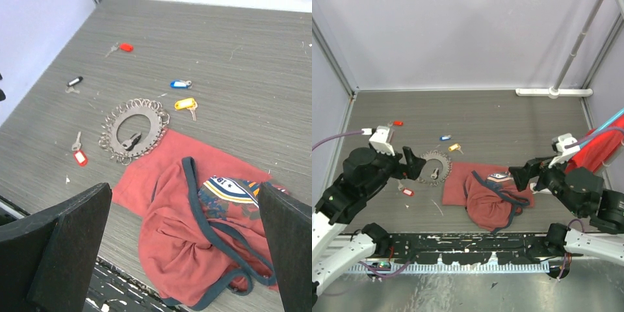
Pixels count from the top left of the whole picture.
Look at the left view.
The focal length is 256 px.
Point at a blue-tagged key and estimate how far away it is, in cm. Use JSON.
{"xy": [180, 83], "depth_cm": 60.5}
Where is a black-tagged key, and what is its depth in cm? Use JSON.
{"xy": [73, 82], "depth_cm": 70.6}
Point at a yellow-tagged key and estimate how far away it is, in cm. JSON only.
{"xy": [186, 103], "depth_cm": 57.1}
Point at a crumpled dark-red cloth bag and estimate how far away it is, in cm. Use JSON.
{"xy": [190, 241], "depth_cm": 39.2}
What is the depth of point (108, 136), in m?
0.59
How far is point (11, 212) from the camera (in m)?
0.56
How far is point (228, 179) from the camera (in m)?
0.43
